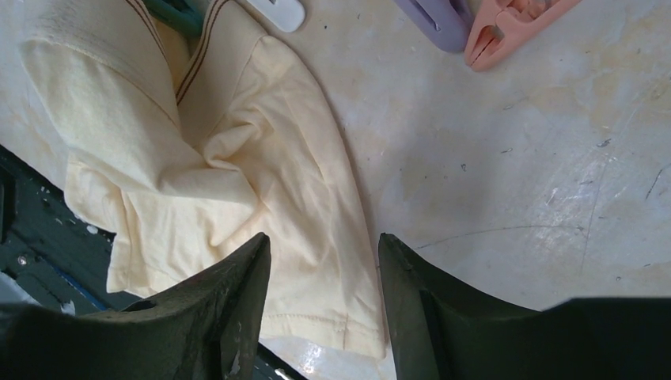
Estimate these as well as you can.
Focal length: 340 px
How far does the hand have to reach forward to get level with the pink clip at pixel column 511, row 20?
1.4 inches or so.
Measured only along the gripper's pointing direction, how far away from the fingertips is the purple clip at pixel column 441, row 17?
Approximately 2.1 inches.
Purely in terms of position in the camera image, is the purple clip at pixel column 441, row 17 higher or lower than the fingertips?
In the camera image, the purple clip at pixel column 441, row 17 appears higher than the fingertips.
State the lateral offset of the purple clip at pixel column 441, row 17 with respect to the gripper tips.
Maybe 1.7 inches to the right.
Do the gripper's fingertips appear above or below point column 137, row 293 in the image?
In the image, the gripper's fingertips are above point column 137, row 293.
